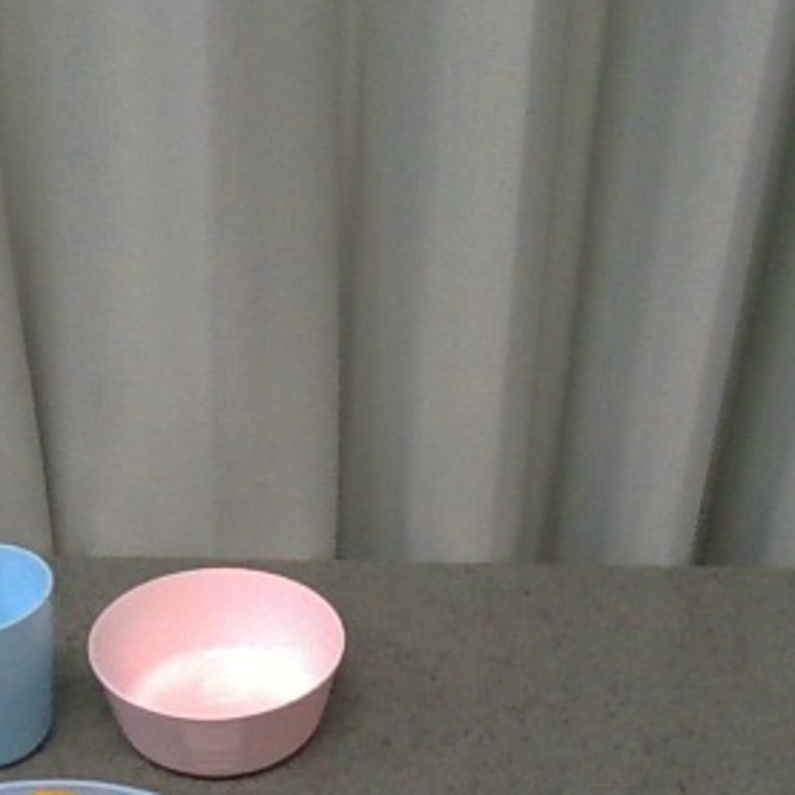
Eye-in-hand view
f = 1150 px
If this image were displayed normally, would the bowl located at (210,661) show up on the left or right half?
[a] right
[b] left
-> b
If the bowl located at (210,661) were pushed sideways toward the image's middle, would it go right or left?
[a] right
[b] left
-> a
